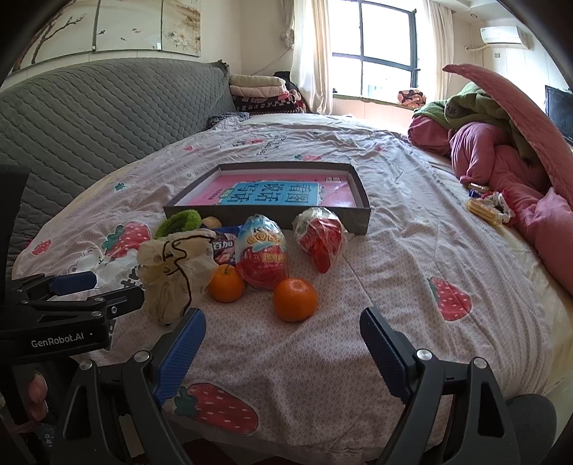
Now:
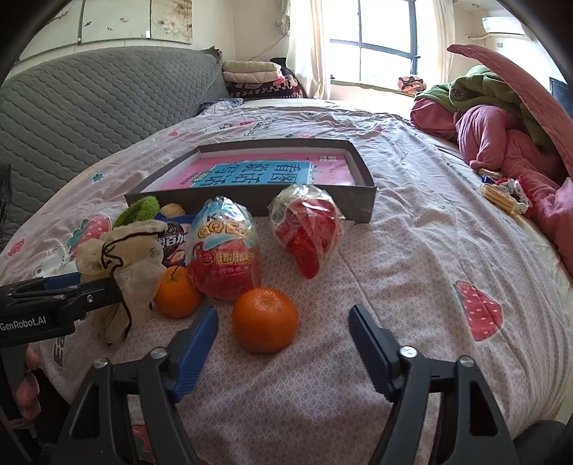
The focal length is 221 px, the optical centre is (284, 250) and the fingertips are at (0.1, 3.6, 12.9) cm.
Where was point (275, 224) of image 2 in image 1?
[299, 235]
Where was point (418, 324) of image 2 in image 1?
[400, 304]
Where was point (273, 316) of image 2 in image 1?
[303, 295]
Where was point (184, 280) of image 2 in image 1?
[235, 274]
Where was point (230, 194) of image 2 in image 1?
[261, 211]
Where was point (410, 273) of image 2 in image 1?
[394, 270]
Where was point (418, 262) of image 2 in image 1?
[400, 262]
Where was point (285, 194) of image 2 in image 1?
[306, 214]
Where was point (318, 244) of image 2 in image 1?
[330, 249]
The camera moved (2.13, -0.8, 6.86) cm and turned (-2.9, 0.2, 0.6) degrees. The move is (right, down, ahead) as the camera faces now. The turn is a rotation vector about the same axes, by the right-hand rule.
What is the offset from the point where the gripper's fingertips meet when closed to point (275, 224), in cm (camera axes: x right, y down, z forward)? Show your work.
In image 1: (299, 235)
Lens distortion: small
Without the rotation = (299, 235) rotated by (2.9, -0.2, -0.6) degrees = (298, 224)
Parallax in x = 298 - 275 = 23 px
Pixels from centre = 298 - 284 = 14 px
Depth = (focal length * move right - pixels from centre * move ahead) / parallax = (221 * 2.13 - 14 * 6.86) / 23 = (470.73 - 96.04) / 23 = 374.69 / 23 = 16.3 cm
Right of the camera = (x - centre x) * depth / focal length = (275 - 284) * 16.3 / 221 = -0.7 cm
Down from the camera = (y - centre y) * depth / focal length = (224 - 250) * 16.3 / 221 = -1.9 cm
From the fingertips = (right, down, depth) - fingertips = (-0.7, -1.9, 16.3) - (0.1, 3.6, 12.9) = (-0.8, -5.5, 3.4) cm
Between the fingers? no
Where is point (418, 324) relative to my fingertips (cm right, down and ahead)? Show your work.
In image 1: (400, 304)
Lens distortion: too large to triangulate
Estimated depth: about 12.3 cm
Right of the camera: about 9.1 cm
Down from the camera: about 5.0 cm
From the fingertips = (right, down, depth) - fingertips = (9.1, 5.0, 12.3) - (0.1, 3.6, 12.9) = (9.0, 1.4, -0.6) cm
Between the fingers? no
